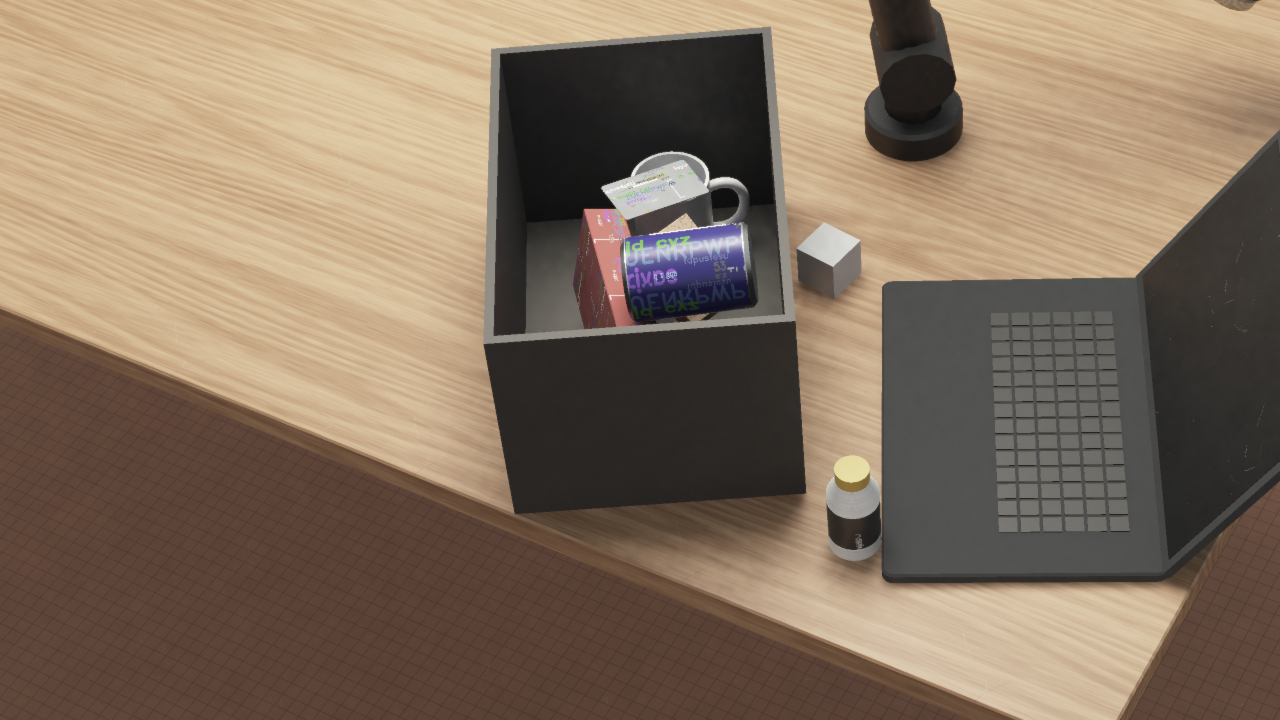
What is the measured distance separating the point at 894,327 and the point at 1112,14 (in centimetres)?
51.0

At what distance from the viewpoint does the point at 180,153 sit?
279.6cm

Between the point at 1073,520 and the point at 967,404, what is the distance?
163 mm

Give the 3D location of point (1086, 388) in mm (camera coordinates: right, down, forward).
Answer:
(402, 26, 2450)

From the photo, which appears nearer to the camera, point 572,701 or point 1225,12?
point 1225,12

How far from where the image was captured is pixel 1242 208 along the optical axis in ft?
7.90

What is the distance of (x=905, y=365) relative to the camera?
2.49 m

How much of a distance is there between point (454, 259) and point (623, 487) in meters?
0.37

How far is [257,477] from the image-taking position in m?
3.72

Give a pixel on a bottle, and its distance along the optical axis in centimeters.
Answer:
[853, 510], 230.6 centimeters

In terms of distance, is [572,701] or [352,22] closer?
[352,22]

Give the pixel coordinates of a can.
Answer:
[689,272]

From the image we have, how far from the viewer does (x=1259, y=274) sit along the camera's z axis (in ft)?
7.67

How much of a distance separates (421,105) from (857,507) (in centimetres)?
76.1

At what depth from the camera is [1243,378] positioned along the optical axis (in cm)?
229.9

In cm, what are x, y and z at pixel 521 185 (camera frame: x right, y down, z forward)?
(-11.5, -16.9, 264.0)

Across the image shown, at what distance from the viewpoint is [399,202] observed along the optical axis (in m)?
2.72

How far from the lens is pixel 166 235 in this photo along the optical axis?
8.899 feet

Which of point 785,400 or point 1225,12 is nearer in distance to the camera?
point 785,400
